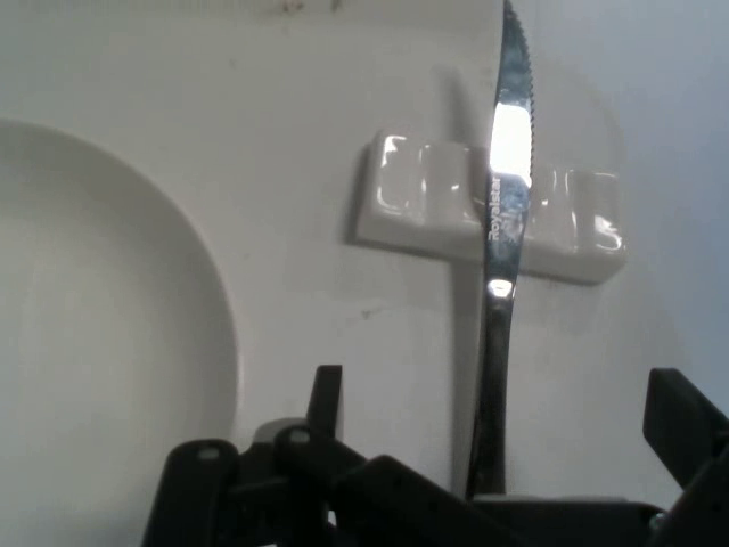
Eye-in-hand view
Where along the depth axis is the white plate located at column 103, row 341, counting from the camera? 0.232 metres
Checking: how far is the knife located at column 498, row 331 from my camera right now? 0.251 metres
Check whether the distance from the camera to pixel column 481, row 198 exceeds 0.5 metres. No
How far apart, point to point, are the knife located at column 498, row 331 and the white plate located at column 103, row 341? 0.138 metres
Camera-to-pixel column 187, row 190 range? 0.264 metres
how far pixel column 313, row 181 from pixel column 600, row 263 0.114 metres
